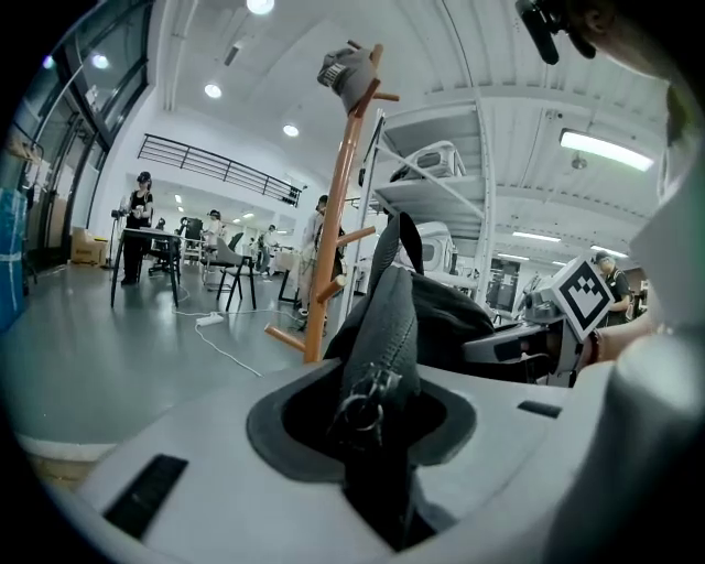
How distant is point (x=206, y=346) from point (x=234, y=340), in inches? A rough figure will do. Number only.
8
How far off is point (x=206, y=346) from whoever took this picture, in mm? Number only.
866
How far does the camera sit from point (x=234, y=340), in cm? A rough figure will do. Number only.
105
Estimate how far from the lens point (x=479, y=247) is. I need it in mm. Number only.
1371
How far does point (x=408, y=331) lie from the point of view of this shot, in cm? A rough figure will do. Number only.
9
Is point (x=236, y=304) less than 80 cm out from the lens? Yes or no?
No
